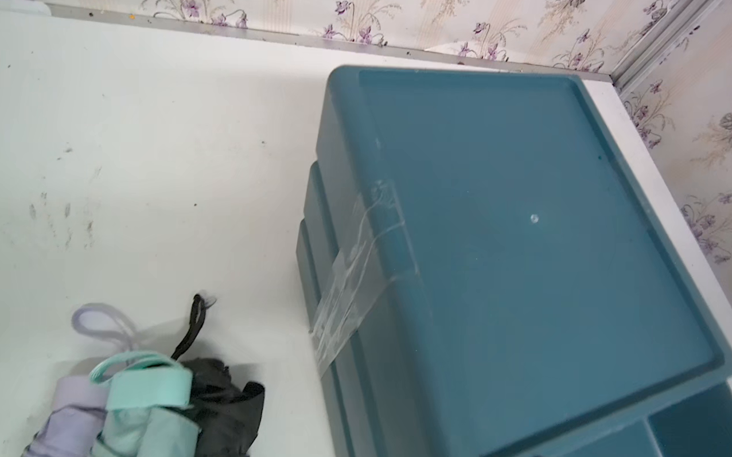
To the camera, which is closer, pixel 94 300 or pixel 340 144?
pixel 340 144

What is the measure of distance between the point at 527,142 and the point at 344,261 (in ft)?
0.44

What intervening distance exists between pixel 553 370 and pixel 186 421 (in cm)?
23.6

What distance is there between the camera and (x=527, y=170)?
228 millimetres

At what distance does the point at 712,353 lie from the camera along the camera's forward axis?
7.79 inches

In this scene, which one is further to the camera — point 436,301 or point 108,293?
point 108,293

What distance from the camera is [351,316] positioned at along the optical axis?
0.23 m

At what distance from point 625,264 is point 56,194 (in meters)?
0.47

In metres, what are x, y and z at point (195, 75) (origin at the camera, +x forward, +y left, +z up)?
(0.492, 0.202, 0.169)

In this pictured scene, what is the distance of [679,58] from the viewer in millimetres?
701

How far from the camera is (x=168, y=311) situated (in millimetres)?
357

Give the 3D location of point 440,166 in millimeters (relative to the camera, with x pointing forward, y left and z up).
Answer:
(210, -41, 31)

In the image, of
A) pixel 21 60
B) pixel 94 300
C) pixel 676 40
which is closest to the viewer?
pixel 94 300

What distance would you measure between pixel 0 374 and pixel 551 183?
0.42 m

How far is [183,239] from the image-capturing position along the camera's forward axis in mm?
392

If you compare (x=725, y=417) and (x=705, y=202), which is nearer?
(x=725, y=417)

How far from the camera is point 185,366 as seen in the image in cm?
29.3

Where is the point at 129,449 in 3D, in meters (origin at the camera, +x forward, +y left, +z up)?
(0.248, 0.151, -0.134)

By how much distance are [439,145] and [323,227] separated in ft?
0.32

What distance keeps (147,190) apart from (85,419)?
20.9 centimetres

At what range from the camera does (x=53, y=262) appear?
35.4 centimetres

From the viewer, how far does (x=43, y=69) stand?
0.45 m

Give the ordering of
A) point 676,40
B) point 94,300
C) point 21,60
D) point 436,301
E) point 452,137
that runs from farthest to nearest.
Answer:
point 676,40 > point 21,60 > point 94,300 > point 452,137 > point 436,301
